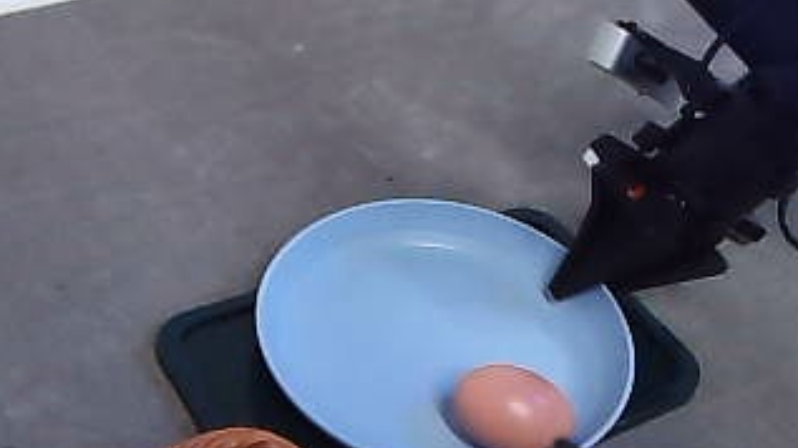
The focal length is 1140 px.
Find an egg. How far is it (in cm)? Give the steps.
Position in the image: (509, 414)
Edge pixels: (453, 392), (573, 432)
Span in pixels = sqrt((573 - 453)^2 + (432 - 392)^2) = 126 px
Physical span ≈ 6.1 cm
Distance = focal length * physical span / span in pixels = 1140 * 6.1 / 126 = 55.2 cm
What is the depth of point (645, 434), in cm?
61.0
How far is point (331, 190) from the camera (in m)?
0.745
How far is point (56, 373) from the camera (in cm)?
60.8
